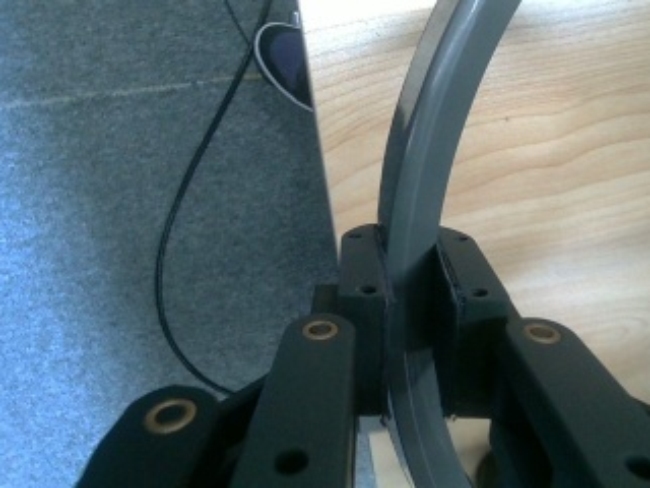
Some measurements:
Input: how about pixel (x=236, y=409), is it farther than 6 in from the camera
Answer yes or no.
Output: no
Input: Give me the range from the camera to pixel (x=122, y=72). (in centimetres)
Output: About 78.6 cm.
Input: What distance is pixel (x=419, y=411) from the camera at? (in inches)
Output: Depth: 3.7 in.
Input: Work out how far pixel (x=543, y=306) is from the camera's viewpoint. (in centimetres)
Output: The camera is 25.1 cm from pixel (x=543, y=306).
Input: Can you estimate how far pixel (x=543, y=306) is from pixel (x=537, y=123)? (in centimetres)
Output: Best guess: 10.6 cm.
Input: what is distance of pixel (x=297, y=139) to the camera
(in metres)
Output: 0.833 m or so.
